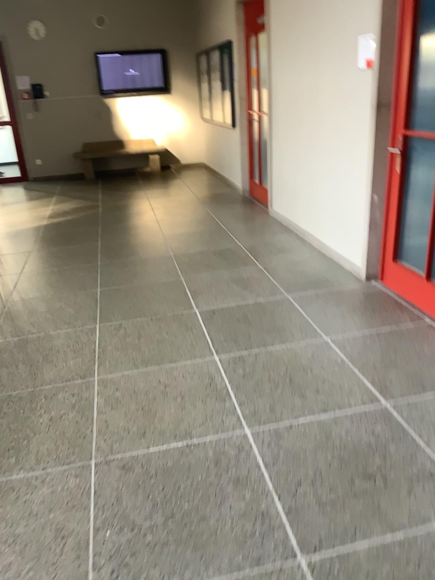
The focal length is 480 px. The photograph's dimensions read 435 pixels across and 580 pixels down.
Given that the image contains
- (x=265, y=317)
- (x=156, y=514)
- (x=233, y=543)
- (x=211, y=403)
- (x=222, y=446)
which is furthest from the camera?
(x=265, y=317)

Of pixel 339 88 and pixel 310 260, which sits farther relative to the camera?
pixel 310 260

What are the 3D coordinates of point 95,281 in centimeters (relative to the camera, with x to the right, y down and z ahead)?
(-105, -6, 412)

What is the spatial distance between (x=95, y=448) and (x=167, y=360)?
0.78m

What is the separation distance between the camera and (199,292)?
376 centimetres

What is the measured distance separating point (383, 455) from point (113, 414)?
127 centimetres

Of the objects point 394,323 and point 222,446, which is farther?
point 394,323

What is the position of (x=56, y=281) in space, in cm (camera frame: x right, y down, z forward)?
(-139, -6, 417)

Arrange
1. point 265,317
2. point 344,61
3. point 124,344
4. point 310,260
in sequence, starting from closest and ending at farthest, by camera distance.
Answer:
point 124,344, point 265,317, point 344,61, point 310,260

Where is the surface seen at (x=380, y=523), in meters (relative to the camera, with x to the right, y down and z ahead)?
(0.58, 0.84, 1.73)

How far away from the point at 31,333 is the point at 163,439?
153cm

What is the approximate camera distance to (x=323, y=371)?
265 centimetres

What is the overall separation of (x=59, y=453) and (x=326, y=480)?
117cm

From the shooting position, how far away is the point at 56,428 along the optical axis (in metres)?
2.33

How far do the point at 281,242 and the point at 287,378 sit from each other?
7.89 ft

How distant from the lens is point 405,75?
3.18m

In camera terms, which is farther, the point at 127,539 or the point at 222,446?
the point at 222,446

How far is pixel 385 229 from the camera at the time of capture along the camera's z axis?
3516mm

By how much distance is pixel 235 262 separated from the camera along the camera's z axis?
432 centimetres

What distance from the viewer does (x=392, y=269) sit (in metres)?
3.45

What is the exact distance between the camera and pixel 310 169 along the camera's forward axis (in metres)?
4.53

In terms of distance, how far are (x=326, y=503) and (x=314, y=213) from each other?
3.17 meters

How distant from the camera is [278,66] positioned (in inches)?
196
